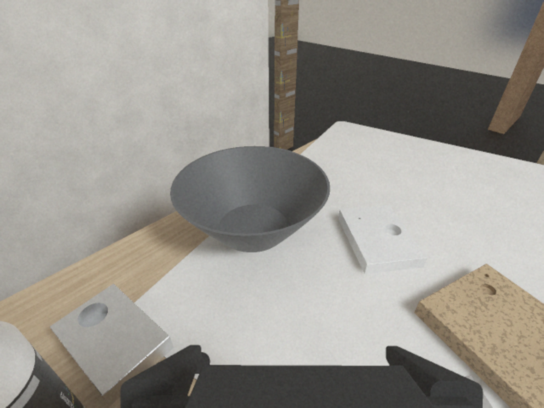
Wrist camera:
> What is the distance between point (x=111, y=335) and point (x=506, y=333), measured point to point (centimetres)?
37.9
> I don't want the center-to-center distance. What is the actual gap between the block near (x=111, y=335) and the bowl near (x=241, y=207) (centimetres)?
10.1
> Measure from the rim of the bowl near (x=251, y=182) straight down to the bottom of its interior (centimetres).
7.4
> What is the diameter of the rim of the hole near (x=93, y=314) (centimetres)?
2.8
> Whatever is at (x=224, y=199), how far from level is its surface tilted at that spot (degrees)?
55
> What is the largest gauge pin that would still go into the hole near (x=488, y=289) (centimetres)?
1.6
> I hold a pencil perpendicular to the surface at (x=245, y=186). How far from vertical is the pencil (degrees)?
55
